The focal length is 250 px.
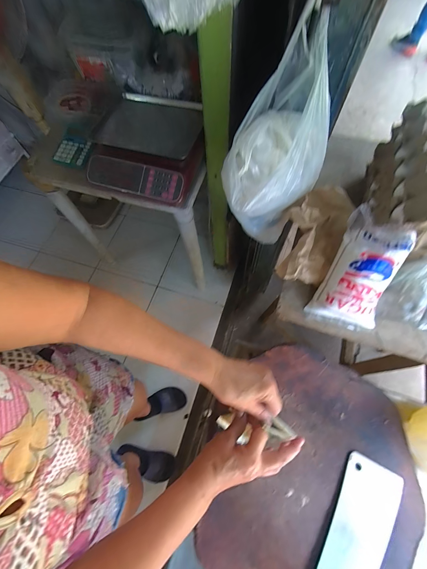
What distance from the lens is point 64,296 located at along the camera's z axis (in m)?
0.30

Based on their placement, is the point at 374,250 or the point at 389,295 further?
the point at 389,295

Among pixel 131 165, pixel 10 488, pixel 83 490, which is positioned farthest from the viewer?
pixel 131 165

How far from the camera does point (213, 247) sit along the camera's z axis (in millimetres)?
1263

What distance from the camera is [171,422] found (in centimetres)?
114.4

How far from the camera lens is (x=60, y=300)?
290 mm

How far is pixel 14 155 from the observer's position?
60.07 inches

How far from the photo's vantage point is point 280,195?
476 millimetres

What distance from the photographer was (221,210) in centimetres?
100.2

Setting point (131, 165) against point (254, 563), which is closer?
point (254, 563)

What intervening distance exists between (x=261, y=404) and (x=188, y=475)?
0.14 meters

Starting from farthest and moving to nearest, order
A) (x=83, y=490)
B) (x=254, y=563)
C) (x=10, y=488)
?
(x=254, y=563)
(x=83, y=490)
(x=10, y=488)

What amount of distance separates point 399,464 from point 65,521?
533mm

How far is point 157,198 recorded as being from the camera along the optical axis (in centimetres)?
71.8

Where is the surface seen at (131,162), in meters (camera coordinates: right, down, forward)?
(-0.237, -0.352, 0.721)

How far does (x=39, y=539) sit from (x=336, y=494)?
0.45m

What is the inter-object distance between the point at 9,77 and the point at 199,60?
84.2cm

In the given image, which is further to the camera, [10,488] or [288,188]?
[288,188]

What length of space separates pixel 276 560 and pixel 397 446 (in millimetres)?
285

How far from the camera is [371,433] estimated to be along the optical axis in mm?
465

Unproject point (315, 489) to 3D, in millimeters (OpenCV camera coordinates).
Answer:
(178, 359, 436)

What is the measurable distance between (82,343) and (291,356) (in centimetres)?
38.8

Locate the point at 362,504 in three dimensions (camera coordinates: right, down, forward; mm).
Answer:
(256, 378, 430)
